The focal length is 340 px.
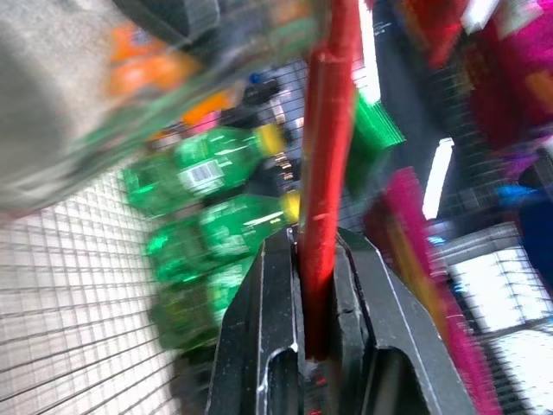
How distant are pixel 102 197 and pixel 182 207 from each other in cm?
7.4

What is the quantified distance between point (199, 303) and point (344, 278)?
0.243 m

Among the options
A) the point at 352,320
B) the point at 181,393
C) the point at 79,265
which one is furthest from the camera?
the point at 181,393

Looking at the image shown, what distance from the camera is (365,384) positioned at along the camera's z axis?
61 mm

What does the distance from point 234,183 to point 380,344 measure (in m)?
0.279

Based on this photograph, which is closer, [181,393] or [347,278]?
[347,278]

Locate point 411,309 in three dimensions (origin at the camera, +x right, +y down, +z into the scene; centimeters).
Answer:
(2.7, 2.0, 6.5)

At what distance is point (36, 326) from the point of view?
0.607 feet

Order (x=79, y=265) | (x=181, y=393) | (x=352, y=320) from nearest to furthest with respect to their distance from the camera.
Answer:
(x=352, y=320)
(x=79, y=265)
(x=181, y=393)

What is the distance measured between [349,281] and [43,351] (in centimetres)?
19.3

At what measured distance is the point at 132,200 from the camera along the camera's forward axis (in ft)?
1.074

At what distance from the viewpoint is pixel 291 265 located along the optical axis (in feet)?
0.246

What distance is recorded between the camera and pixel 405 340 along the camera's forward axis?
0.195 ft

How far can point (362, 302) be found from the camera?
6.5 cm

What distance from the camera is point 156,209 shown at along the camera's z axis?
1.086 feet

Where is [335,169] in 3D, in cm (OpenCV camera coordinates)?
(1.1, -0.7, 6.0)

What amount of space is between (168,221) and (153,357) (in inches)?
5.03

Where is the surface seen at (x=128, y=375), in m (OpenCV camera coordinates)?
(-0.106, 0.125, 0.251)

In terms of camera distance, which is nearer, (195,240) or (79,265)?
(79,265)

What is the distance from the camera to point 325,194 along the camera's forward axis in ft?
0.201

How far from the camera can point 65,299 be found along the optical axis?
0.694 feet

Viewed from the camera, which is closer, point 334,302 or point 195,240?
point 334,302

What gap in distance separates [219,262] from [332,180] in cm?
26.7
